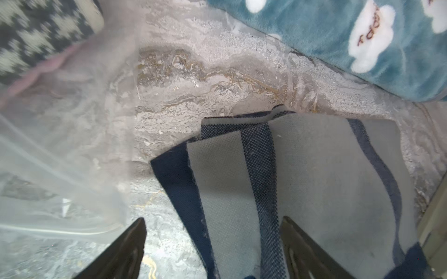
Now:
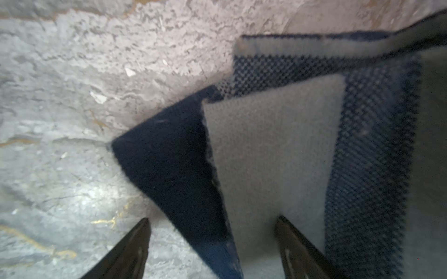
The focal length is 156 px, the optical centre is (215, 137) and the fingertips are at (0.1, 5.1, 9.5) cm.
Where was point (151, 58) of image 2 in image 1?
[170, 126]
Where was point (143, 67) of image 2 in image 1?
[166, 130]
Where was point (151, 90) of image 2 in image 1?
[168, 139]
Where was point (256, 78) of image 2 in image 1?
[210, 133]
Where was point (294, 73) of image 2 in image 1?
[226, 130]
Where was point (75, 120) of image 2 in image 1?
[136, 152]
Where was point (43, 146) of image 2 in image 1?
[121, 163]
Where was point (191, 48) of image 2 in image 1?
[187, 122]
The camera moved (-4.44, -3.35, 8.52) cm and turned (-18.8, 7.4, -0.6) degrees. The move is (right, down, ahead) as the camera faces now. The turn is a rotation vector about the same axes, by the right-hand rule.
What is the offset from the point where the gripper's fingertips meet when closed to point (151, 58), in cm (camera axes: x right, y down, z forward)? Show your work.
Same point in image 1: (170, 126)
Lens distortion: small, but non-square pixels can throw off triangulation
Depth ≈ 7.8 cm
Right of the camera ≈ -3.2 cm
Down from the camera ≈ -3.7 cm
Offset = (right, down, depth) − fingertips = (-3.2, -3.7, 7.8) − (0.1, 5.1, 9.5) = (-3.3, -8.8, -1.7) cm
Would the fingertips close on that exact spot? no
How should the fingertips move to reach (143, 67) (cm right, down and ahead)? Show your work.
Same point in image 1: (166, 130)
Lens distortion: small
Without the rotation = (166, 130) rotated by (18.8, -7.4, 0.6) degrees = (138, 73)
Shift in y = 73 − 67 = 6 px, too small to triangulate
Depth ≈ 7.9 cm
Right of the camera ≈ -3.6 cm
Down from the camera ≈ -3.3 cm
Offset = (right, down, depth) − fingertips = (-3.6, -3.3, 7.9) − (0.1, 5.1, 9.5) = (-3.7, -8.4, -1.6) cm
Would the fingertips close on that exact spot? no
